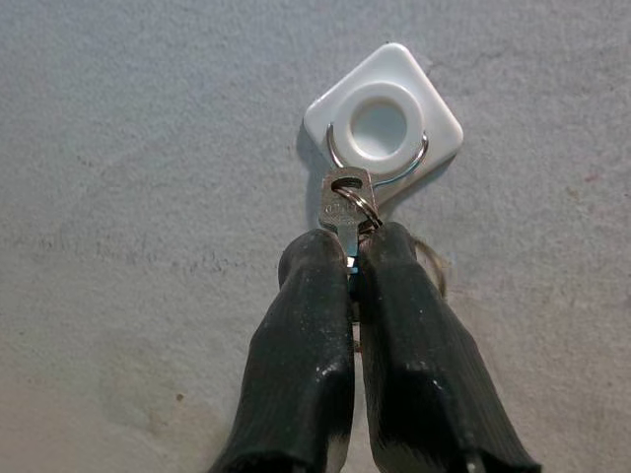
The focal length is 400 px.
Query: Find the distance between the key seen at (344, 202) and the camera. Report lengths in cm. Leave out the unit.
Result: 11.8
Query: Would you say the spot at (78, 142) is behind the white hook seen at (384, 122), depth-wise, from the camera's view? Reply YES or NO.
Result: YES
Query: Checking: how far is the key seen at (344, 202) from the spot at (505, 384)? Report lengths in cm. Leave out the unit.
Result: 8.6
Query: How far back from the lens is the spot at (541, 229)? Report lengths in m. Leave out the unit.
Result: 0.124
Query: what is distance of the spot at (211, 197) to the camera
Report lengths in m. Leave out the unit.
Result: 0.159
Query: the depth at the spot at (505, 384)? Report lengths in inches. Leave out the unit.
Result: 5.4
